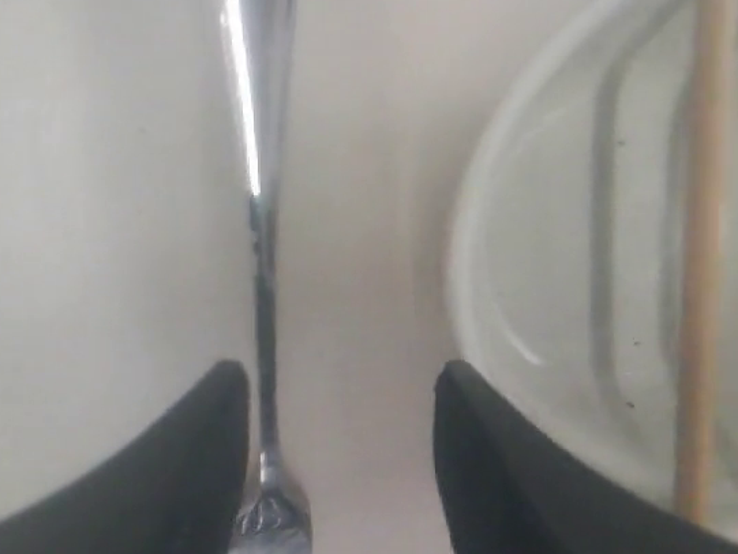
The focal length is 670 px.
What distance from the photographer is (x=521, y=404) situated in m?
0.204

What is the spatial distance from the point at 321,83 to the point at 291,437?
9.7cm

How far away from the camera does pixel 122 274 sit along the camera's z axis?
0.170m

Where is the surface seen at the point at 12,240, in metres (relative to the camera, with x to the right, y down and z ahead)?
(-0.086, -0.009, 0.162)

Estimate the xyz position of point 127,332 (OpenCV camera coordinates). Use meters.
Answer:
(-0.062, 0.014, 0.173)

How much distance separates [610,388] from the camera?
0.680 ft

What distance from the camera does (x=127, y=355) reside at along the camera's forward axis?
0.174 m

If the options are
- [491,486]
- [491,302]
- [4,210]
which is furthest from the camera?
[491,302]

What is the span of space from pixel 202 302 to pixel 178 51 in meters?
0.064

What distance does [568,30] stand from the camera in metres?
0.191

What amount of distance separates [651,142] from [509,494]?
147 mm

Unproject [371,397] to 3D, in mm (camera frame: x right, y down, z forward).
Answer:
(1, 34, 194)

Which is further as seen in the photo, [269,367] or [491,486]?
[269,367]

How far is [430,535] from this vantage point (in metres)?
0.206

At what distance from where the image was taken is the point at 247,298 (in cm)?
17.9

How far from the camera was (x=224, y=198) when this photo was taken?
0.569ft

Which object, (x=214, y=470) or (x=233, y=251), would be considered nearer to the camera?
(x=214, y=470)

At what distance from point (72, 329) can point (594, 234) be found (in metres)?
0.145

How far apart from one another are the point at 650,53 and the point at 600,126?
2.6cm

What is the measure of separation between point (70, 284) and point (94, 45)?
5.9 centimetres

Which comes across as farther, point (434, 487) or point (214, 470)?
point (434, 487)

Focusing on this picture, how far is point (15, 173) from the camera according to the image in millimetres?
159

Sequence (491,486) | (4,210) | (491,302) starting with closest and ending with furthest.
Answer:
1. (491,486)
2. (4,210)
3. (491,302)
